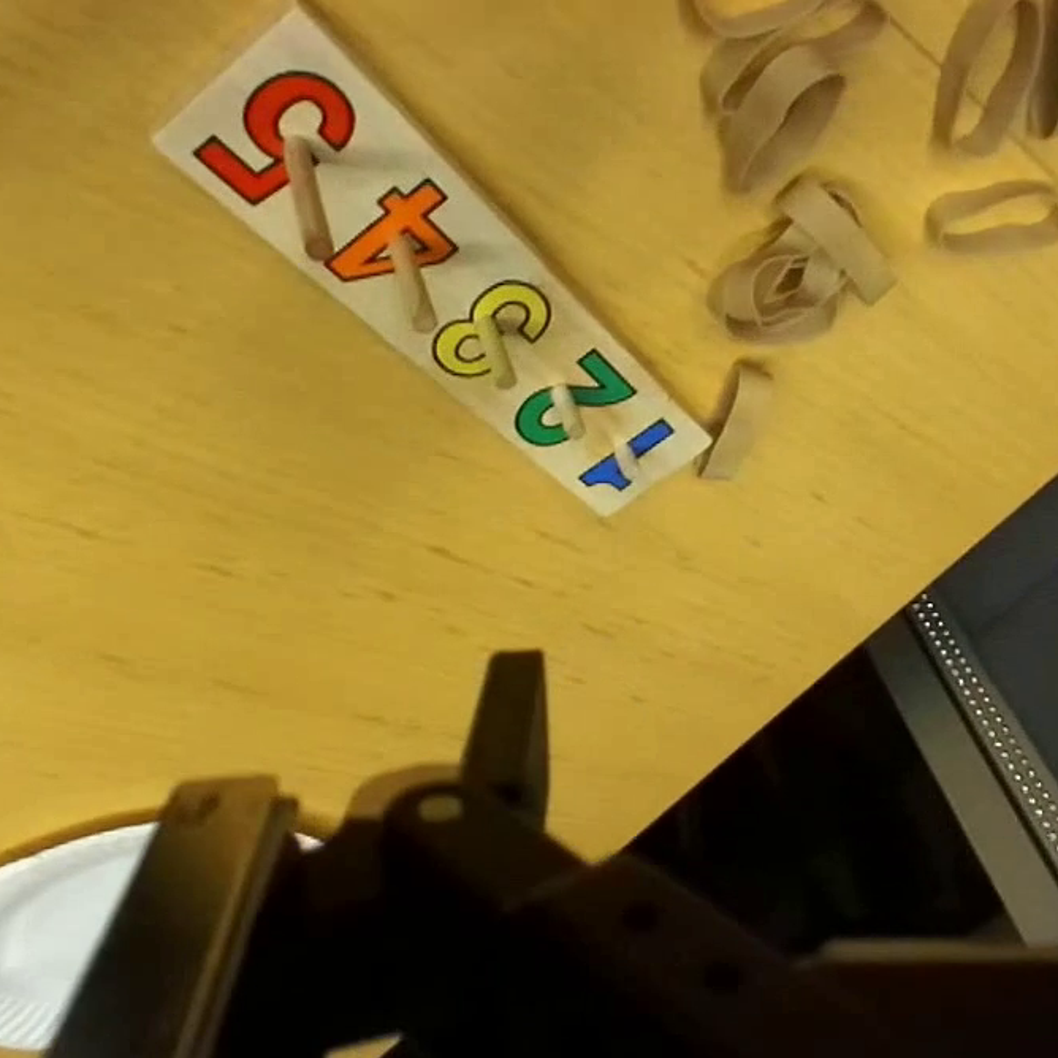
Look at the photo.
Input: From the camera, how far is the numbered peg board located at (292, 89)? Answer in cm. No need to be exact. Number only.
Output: 30
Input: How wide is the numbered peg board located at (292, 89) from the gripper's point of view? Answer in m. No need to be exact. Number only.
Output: 0.05
